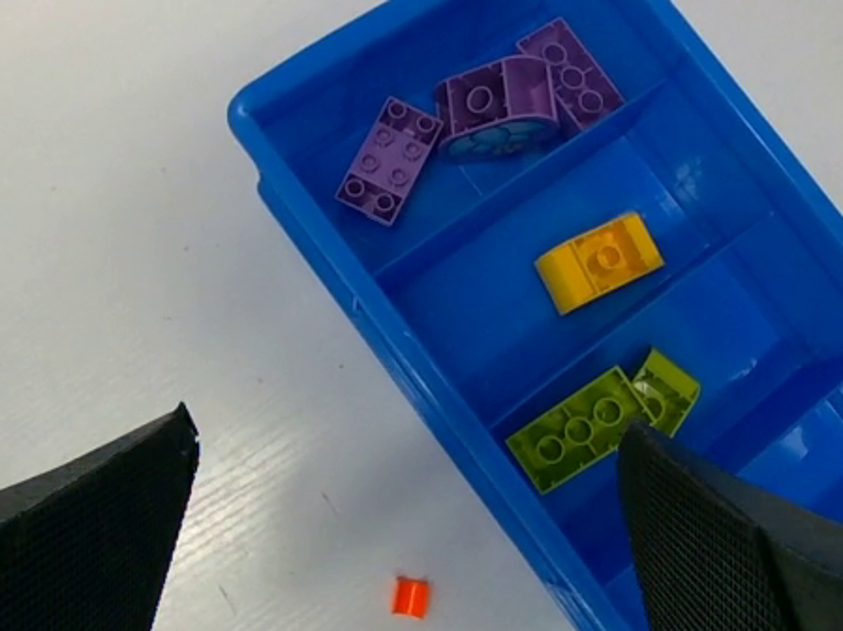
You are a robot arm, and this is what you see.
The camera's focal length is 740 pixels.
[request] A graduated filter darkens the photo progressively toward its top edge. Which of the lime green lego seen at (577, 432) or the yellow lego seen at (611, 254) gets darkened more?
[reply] The yellow lego
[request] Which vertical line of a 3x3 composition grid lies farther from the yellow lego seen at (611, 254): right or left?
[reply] Left
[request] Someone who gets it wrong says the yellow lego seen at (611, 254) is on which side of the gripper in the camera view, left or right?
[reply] Left
